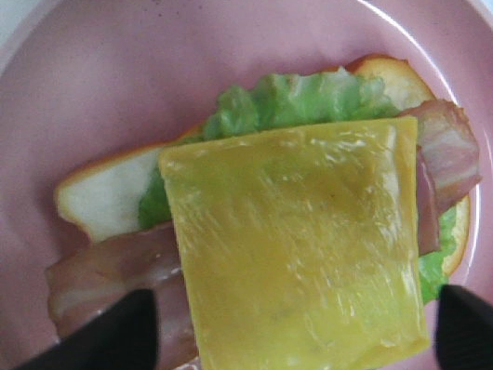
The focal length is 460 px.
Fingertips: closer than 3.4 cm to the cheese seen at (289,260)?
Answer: yes
